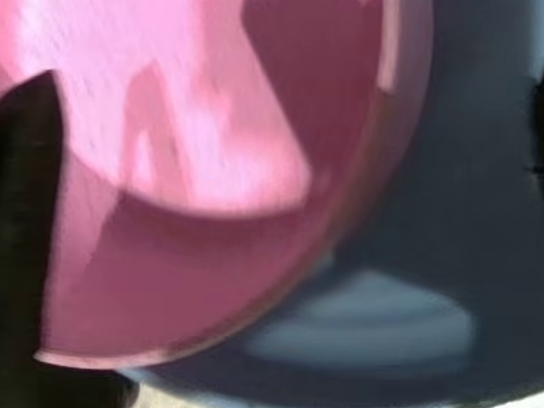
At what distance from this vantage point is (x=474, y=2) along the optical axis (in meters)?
0.184

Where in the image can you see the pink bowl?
[118, 10]

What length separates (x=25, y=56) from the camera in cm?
20.4

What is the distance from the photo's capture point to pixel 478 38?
18.6 centimetres

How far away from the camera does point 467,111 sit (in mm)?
188

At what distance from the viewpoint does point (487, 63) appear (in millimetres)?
186
